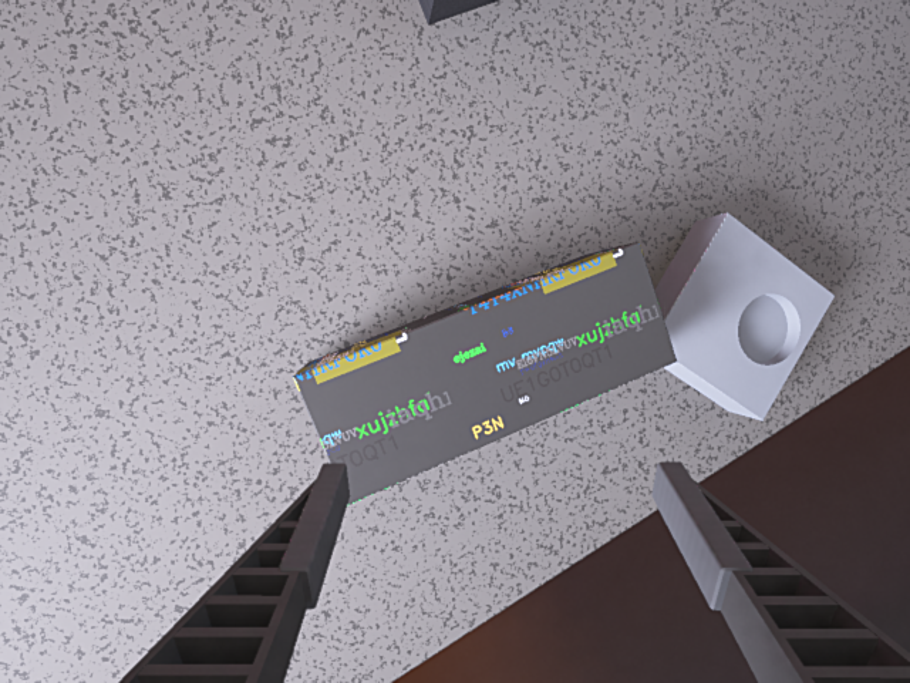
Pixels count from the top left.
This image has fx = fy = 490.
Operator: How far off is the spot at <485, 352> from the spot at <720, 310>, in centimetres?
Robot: 16
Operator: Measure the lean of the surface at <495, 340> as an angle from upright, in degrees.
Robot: 90
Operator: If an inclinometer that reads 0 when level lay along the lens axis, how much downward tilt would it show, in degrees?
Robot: 79
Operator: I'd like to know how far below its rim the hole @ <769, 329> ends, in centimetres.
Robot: 1
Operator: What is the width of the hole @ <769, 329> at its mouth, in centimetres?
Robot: 5
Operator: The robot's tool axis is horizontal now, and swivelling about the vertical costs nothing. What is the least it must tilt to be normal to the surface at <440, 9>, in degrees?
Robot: 0
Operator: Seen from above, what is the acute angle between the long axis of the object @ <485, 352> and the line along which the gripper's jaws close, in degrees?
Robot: 20
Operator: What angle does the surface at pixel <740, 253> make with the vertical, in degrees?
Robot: 90
